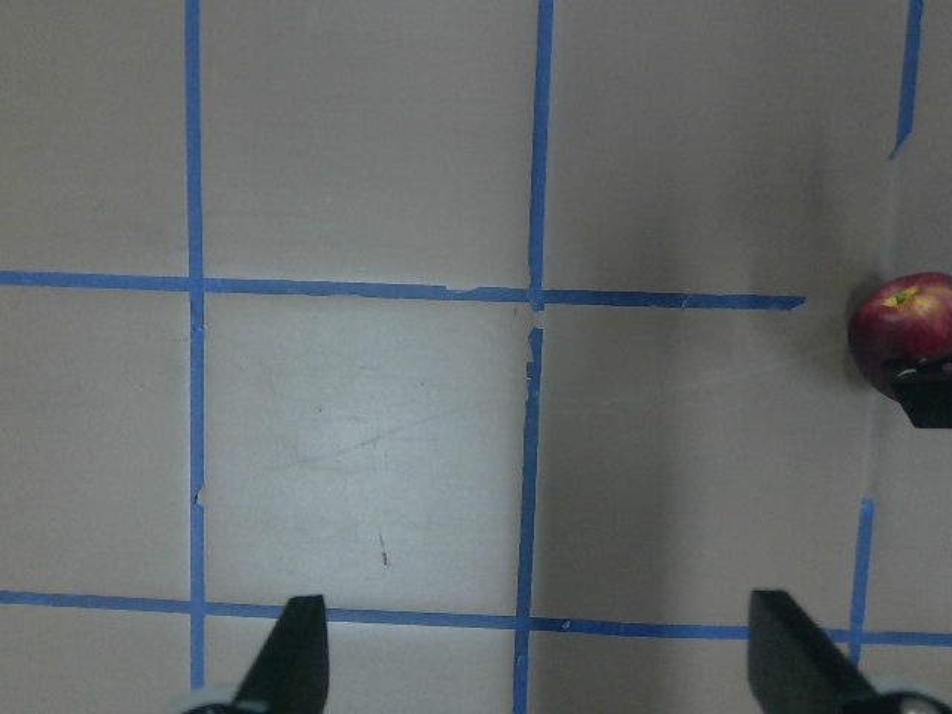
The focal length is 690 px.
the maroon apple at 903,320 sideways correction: 23.9 cm to the right
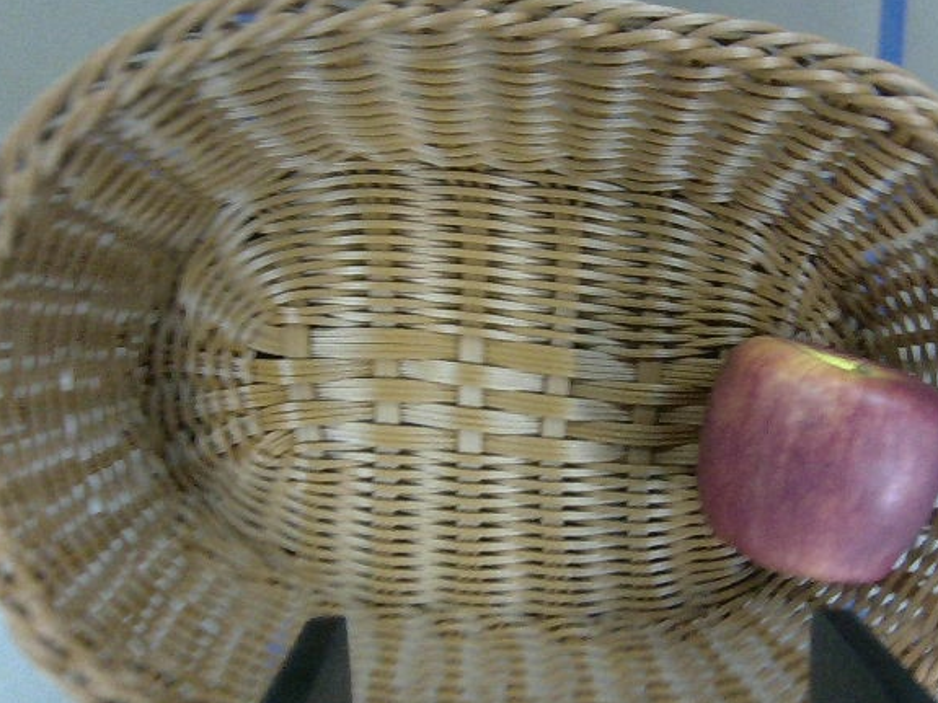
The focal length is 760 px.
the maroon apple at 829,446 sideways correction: 7.7 cm to the right
